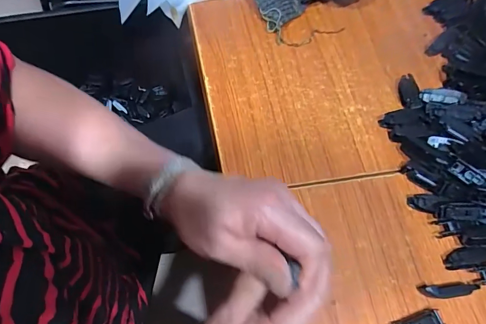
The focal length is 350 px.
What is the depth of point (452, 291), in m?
0.341
